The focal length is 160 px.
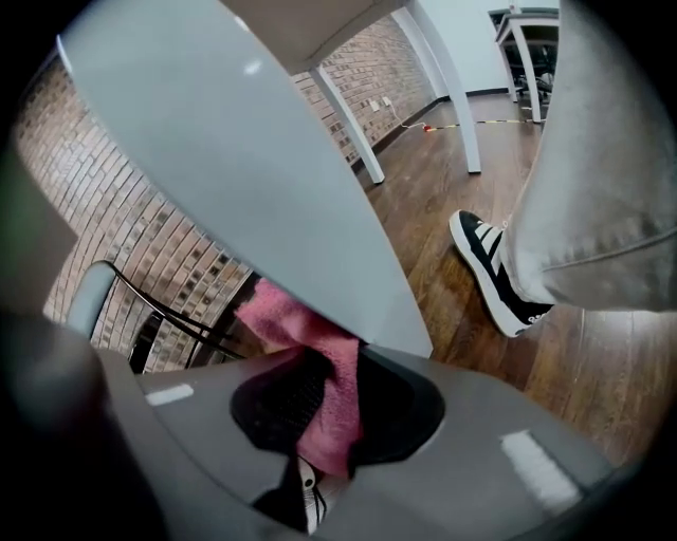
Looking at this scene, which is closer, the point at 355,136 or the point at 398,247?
the point at 398,247

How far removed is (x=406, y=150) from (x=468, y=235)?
1037 millimetres

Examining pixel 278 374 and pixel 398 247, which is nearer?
pixel 278 374

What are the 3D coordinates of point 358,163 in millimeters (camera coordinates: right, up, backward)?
(114, 779, -1099)

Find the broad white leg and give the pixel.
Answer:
(264, 179)

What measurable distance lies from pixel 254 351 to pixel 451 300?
700mm

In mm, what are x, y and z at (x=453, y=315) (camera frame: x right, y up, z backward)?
(232, -106, -292)

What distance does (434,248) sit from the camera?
0.416 metres

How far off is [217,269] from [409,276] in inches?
34.21

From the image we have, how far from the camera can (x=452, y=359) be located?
9.60 inches

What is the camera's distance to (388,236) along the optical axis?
0.548 meters

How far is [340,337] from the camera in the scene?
0.290ft

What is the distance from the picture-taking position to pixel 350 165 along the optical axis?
106.1 centimetres

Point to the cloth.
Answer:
[343, 390]

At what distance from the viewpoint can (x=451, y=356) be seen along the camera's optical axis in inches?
9.79

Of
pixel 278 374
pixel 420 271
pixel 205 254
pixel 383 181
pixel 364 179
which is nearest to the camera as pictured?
pixel 278 374

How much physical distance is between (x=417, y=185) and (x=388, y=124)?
114.1 cm

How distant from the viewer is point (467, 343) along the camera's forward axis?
0.803 feet

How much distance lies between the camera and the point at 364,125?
3.435ft
